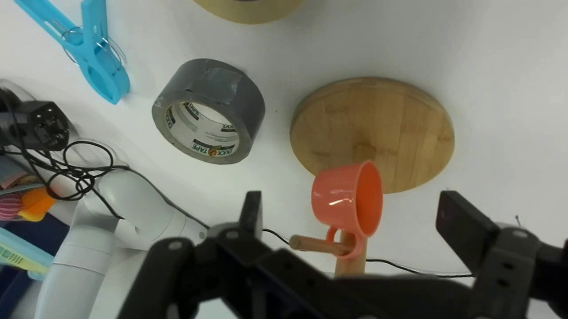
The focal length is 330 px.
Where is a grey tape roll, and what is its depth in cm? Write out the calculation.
Location: (226, 89)
Edge pixels: (164, 87), (257, 134)
Apparent span = √((257 − 164)² + (134 − 87)²) = 104 px
Actual span ≈ 9.3 cm
Depth = focal length × actual span / apparent span = 330 × 9.3 / 104 = 29.5 cm
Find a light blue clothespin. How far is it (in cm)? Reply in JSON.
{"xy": [89, 51], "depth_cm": 30.5}
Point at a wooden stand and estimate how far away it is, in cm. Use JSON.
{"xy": [399, 133], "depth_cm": 29.4}
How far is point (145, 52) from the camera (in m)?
0.320
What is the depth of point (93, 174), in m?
0.520
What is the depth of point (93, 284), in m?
0.449
